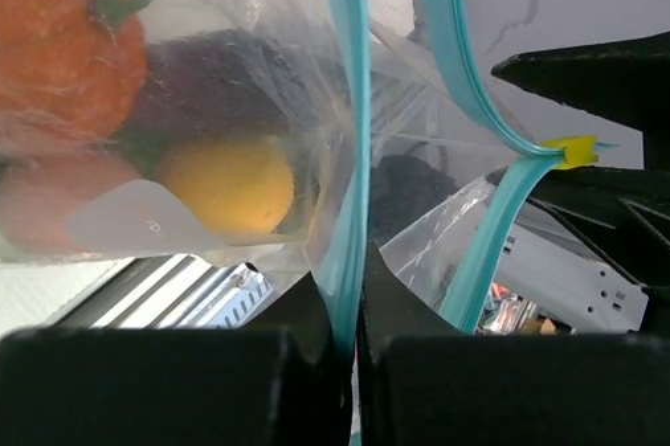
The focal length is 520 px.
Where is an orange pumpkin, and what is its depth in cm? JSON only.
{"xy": [40, 13], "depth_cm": 16.0}
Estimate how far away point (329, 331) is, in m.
0.082
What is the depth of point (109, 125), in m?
0.175
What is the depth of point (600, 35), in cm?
60.4
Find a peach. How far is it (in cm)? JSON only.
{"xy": [40, 203], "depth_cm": 19.1}
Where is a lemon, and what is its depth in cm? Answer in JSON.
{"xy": [227, 185], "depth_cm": 17.7}
